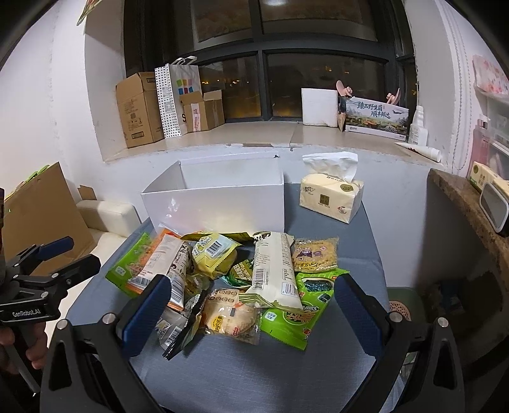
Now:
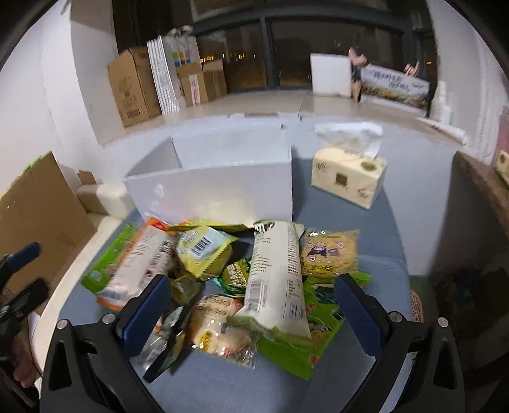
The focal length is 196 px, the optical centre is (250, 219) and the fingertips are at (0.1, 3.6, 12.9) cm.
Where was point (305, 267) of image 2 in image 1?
[295, 265]
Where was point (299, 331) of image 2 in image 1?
[294, 312]
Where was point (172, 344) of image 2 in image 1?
[191, 323]
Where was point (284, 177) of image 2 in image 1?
[277, 197]
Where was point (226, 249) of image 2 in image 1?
[233, 252]
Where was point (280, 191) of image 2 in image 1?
[274, 208]
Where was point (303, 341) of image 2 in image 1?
[297, 319]
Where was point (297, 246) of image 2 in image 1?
[289, 250]
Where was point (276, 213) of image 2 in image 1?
[271, 226]
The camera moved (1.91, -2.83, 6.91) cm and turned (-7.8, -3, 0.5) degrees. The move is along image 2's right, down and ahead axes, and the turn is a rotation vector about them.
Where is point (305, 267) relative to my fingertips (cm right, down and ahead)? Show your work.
Same point in image 1: (295, 265)
Lens distortion: small
Corrected for the turn = (295, 265) rotated by (7.8, 3, -0.5) degrees = (305, 238)
Shift in y = 238 - 267 = -29 px
Pixels from centre = 238 - 219 = 19 px
Depth = (focal length * move down - pixels from centre * move ahead) / shift = (196 * (-2.83) - 19 * 6.91) / (-29) = (-554.68 - 131.29) / (-29) = -685.97 / (-29) = 23.7 cm
Right of the camera ~ 6.9 cm
Down from the camera ~ 6.0 cm
From the fingertips = (right, down, depth) - fingertips = (6.9, 6.0, 23.7) - (0.1, 3.6, 12.9) = (6.8, 2.4, 10.8) cm
Would closing now pinch that exact spot? no
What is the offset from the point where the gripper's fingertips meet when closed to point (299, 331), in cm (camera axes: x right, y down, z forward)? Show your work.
Same point in image 1: (294, 312)
Lens distortion: too large to triangulate
Estimated depth ~ 14.6 cm
Right of the camera ~ 4.2 cm
Down from the camera ~ 9.7 cm
From the fingertips = (right, down, depth) - fingertips = (4.2, 9.7, 14.6) - (0.1, 3.6, 12.9) = (4.1, 6.1, 1.7) cm
Would closing now pinch that exact spot? no
